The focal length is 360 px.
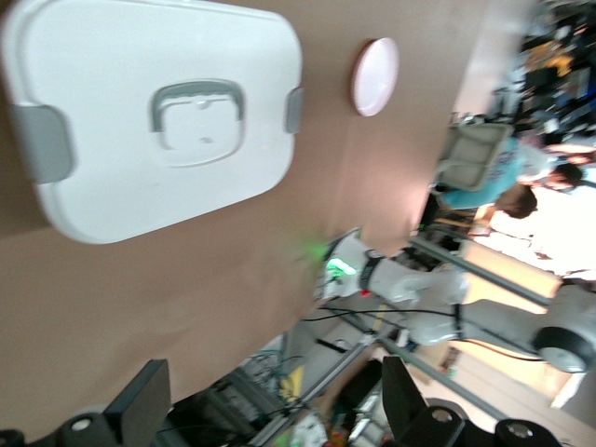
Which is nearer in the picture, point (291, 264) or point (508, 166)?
point (291, 264)

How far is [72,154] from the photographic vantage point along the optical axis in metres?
0.320

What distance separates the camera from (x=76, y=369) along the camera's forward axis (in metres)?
0.598

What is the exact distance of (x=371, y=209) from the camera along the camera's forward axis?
1247mm

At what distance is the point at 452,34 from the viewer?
1182 mm

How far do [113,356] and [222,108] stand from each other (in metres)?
0.498

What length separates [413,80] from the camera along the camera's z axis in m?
1.104

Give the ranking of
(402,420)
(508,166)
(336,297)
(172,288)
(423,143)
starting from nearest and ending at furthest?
(402,420) → (172,288) → (336,297) → (423,143) → (508,166)

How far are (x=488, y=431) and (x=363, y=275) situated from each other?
39.95 inches

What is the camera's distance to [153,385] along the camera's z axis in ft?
0.439

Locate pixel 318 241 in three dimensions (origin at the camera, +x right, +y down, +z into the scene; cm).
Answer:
(5.0, 4.1, 105.3)

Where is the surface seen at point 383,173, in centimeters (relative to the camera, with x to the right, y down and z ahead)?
(27.5, -18.0, 120.7)

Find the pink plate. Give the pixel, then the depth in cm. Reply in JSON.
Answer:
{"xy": [374, 76], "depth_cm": 90.4}

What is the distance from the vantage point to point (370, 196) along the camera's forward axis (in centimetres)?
120.1

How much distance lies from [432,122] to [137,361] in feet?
4.106

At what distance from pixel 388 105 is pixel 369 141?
120 mm

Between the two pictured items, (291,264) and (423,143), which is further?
(423,143)

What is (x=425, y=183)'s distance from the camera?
1.588 metres
